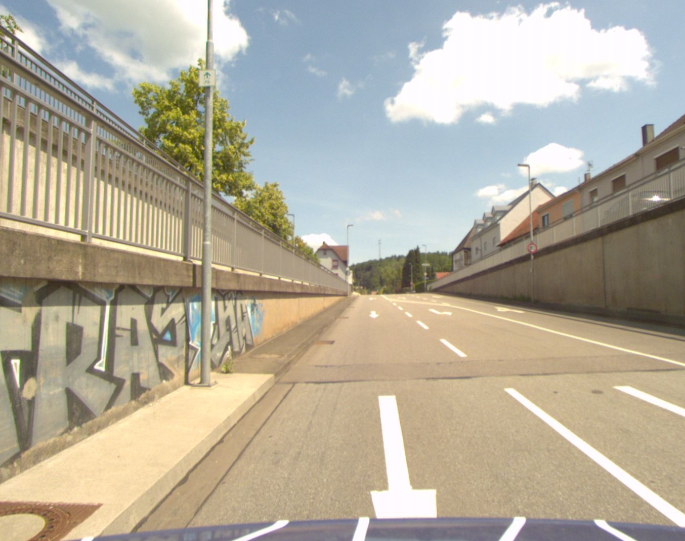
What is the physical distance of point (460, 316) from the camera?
70.4ft

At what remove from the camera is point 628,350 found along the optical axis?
10095mm

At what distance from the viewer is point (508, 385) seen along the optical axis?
23.4ft

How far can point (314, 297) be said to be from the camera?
21821 millimetres

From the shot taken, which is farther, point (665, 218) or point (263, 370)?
point (665, 218)

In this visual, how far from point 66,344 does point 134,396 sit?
137cm

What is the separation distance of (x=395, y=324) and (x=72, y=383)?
15.2 meters

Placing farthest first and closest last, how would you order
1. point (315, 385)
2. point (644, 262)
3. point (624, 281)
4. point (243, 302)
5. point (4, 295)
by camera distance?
point (624, 281) > point (644, 262) > point (243, 302) > point (315, 385) > point (4, 295)

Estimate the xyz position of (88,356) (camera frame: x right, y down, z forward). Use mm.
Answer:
(-2367, 817, 4422)

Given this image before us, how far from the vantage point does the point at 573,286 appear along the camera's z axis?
865 inches

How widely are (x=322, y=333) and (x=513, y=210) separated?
48.1m

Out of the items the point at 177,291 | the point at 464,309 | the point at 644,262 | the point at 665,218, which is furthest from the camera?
the point at 464,309

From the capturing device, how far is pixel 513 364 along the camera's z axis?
8955 mm

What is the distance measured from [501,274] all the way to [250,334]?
27955 mm

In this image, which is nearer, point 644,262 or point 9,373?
point 9,373

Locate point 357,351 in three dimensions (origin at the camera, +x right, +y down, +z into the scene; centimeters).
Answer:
(42, 206, 1152)

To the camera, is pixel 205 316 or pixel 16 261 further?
pixel 205 316

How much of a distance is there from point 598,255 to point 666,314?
16.6 ft

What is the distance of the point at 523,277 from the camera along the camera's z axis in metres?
29.4

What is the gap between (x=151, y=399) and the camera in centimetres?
562

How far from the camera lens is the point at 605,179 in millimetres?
33160

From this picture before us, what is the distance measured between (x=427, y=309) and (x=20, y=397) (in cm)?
2481

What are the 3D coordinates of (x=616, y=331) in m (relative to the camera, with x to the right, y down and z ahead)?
(8.33, 1.86, 13.47)
